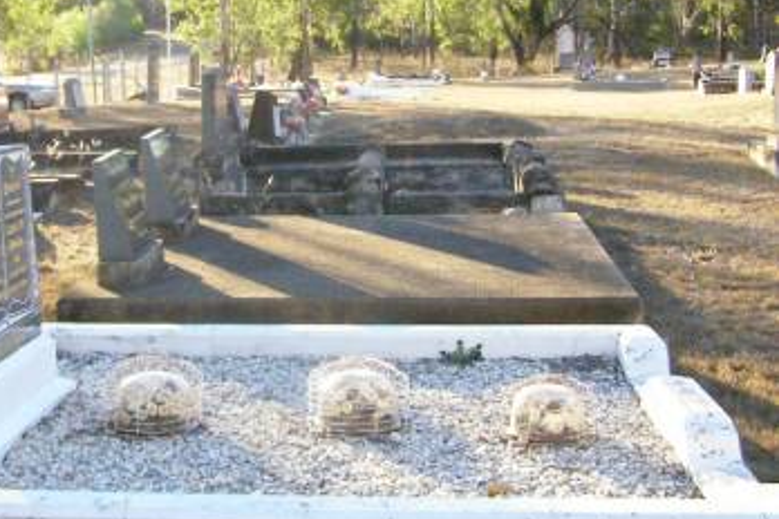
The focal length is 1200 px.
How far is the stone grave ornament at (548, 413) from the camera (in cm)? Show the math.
Edge pixels: (509, 413), (587, 413)
True size ≈ 31.7 cm
Apparent size = 587 − 509 = 78 px
Depth = focal length × true size ÷ apparent size = 1200 × 31.7 ÷ 78 = 487.7 cm
